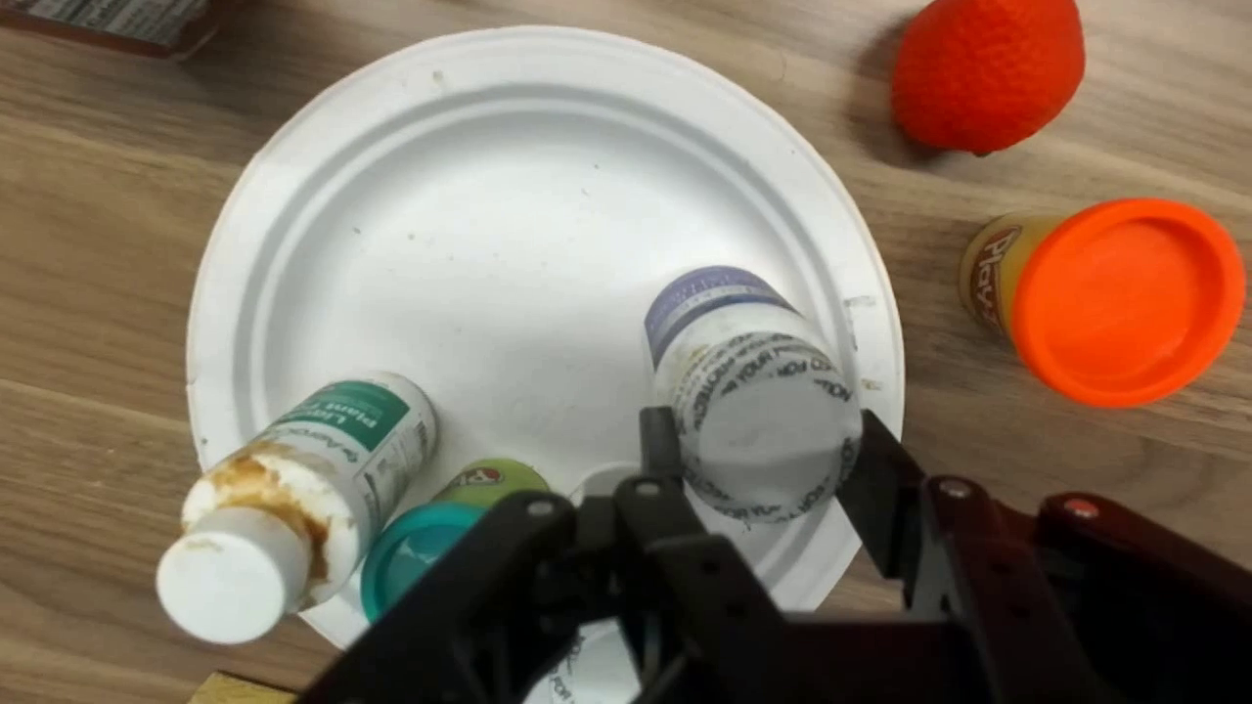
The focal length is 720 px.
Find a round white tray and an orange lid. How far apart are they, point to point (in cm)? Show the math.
Round white tray: at (489, 225), depth ~ 22.4 cm
Orange lid: at (1125, 302), depth ~ 17.6 cm
Offset across the image ~ 16.8 cm
Depth offset = 22.4 - 17.6 = 4.8 cm
Distance = sqrt(offset across the image**2 + depth offset**2) = sqrt(16.8**2 + 4.8**2) = 17.5 cm
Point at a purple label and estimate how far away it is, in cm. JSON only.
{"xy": [704, 296], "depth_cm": 18.5}
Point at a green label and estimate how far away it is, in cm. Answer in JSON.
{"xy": [350, 413], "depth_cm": 20.1}
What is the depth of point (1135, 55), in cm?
20.9
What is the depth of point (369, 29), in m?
0.21
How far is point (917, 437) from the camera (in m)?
0.24
